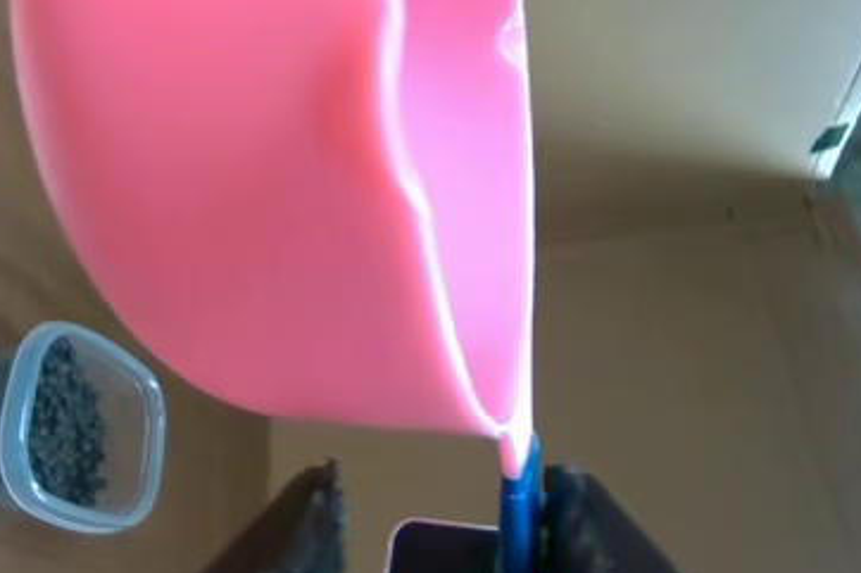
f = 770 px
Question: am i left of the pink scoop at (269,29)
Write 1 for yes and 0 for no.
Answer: 0

